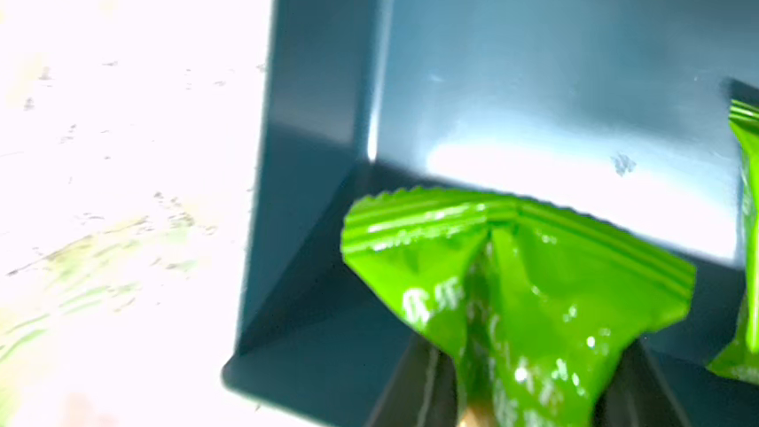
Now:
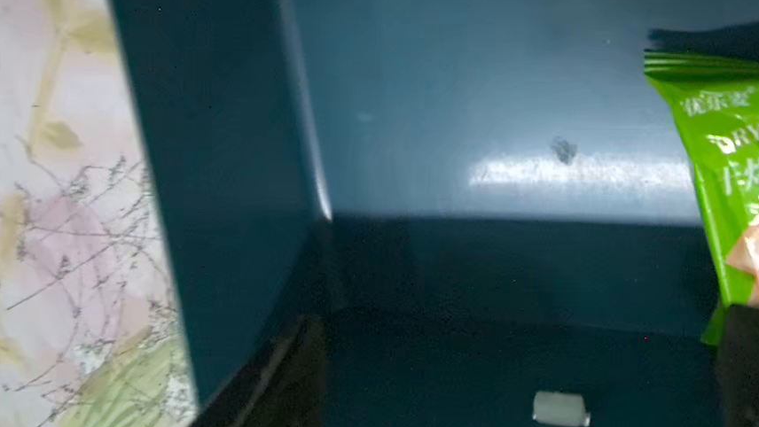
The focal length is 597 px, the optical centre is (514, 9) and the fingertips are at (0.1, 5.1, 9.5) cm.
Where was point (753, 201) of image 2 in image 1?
out of view
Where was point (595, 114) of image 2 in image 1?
[662, 141]
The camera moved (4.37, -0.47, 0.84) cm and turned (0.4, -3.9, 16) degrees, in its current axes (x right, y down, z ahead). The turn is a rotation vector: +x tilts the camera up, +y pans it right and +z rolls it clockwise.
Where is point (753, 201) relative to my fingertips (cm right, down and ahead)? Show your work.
Match in image 1: out of view, so can't triangulate
Estimated depth ~ 14.6 cm
Right of the camera ~ 5.8 cm
Down from the camera ~ 4.4 cm
Offset = (right, down, depth) - fingertips = (5.8, 4.4, 14.6) - (0.1, 5.1, 9.5) = (5.7, -0.7, 5.1) cm
Between the fingers? no
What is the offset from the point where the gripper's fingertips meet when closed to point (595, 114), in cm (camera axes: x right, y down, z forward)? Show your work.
Match in image 1: (662, 141)
Lens distortion: small
With the camera's turn undone = (662, 141) rotated by (-0.4, 3.9, -16) degrees = (738, 95)
Shift in x = 738 - 595 = 143 px
Pixels from centre = 738 - 514 = 224 px
Depth = (focal length * move right - pixels from centre * move ahead) / shift = (597 * 4.37 - 224 * 0.84) / 143 = (2608.89 - 188.16) / 143 = 2420.73 / 143 = 16.9 cm
Right of the camera ~ 2.3 cm
Down from the camera ~ 2.8 cm
Offset = (right, down, depth) - fingertips = (2.3, 2.8, 16.9) - (0.1, 5.1, 9.5) = (2.2, -2.3, 7.4) cm
Between the fingers? no
